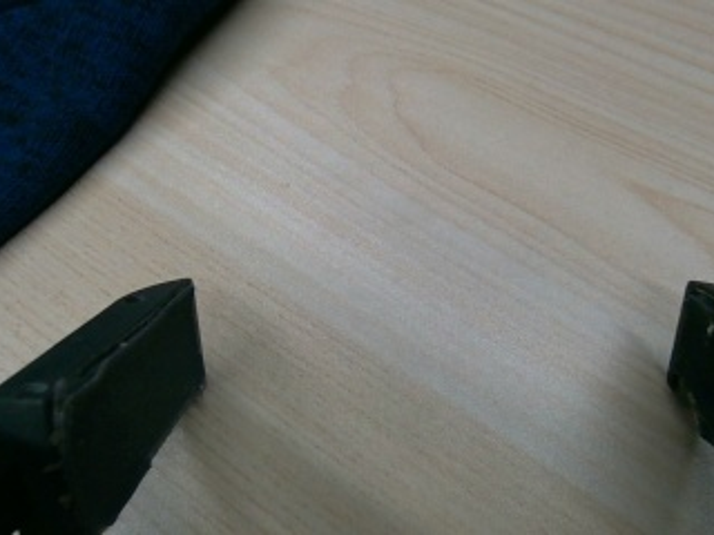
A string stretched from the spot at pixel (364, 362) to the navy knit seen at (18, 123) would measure 0.103 m.
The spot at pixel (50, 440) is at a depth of 0.055 m.
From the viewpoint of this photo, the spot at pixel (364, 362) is 0.100 m away.
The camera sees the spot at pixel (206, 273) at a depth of 0.113 m.
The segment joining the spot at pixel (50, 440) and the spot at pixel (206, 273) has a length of 0.061 m.
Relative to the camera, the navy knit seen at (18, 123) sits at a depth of 0.124 m.
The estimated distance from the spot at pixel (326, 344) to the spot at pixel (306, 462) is 0.023 m.
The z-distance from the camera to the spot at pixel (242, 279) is 0.112 m.
